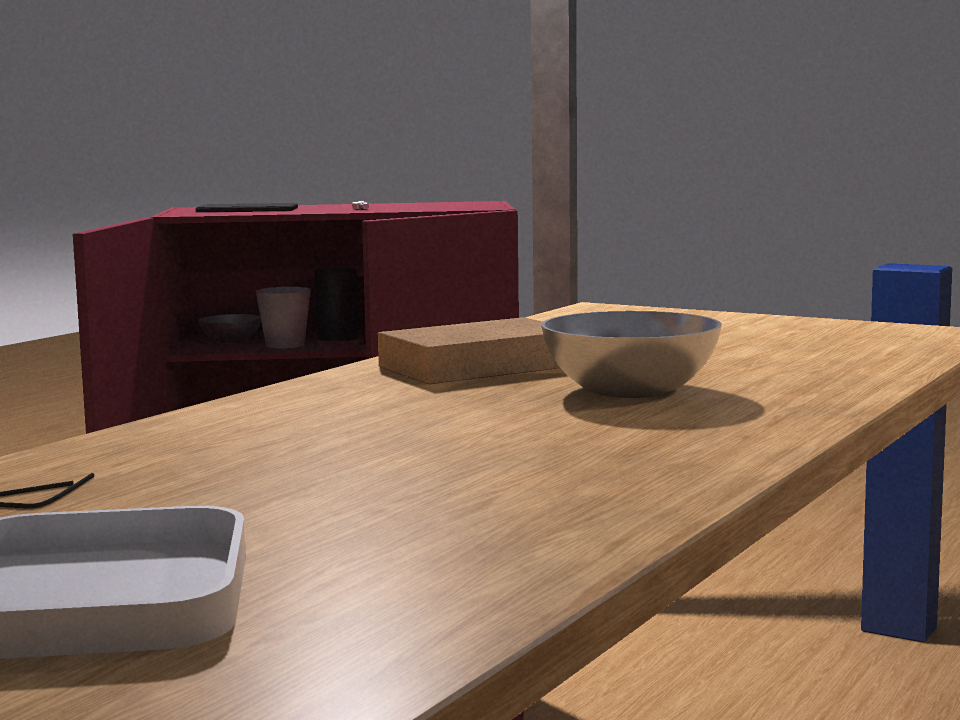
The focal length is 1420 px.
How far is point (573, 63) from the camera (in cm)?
269.3
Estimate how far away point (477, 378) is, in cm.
125.3
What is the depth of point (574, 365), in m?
1.15
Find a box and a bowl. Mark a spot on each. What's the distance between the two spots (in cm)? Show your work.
Box: pixel (466, 350), depth ~ 124.2 cm
Bowl: pixel (631, 357), depth ~ 111.5 cm
Gap in the image plane ~ 13.1 cm
Depth gap = 124.2 - 111.5 = 12.7 cm
Distance = sqrt(gap in the image plane**2 + depth gap**2) = sqrt(13.1**2 + 12.7**2) = 18.2 cm
